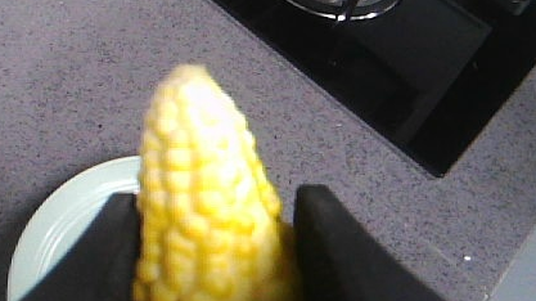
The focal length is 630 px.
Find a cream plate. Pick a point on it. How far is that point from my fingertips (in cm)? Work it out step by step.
Where the fingertips would meet: pixel (219, 228), depth ≈ 12.0 cm
Cream plate: pixel (70, 209), depth ≈ 48.9 cm
Ahead = object depth − fingertip depth = 48.9 − 12.0 = 36.9 cm
Right of the fingertips ≈ -11.4 cm
Down from the fingertips ≈ 7.7 cm
Total distance = √(ahead² + right² + down²) = √(36.9² + (-11.4)² + 7.7²) = 39.4 cm
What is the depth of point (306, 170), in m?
0.566
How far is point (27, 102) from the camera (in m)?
0.565
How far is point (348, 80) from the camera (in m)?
0.637
